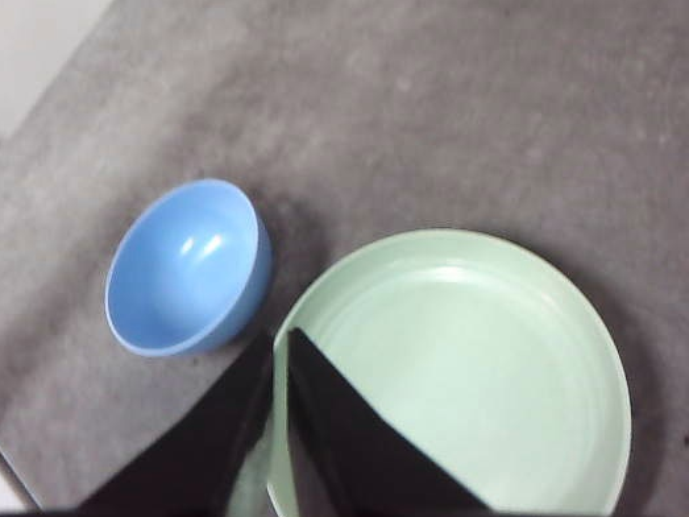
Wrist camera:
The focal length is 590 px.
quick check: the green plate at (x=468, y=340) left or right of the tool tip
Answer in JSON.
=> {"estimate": "right"}
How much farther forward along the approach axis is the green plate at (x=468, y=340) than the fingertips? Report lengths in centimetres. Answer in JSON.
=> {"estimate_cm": 18.4}
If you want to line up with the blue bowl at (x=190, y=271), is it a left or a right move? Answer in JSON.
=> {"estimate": "left"}
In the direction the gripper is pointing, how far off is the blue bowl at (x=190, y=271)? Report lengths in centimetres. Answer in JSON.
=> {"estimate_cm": 32.6}
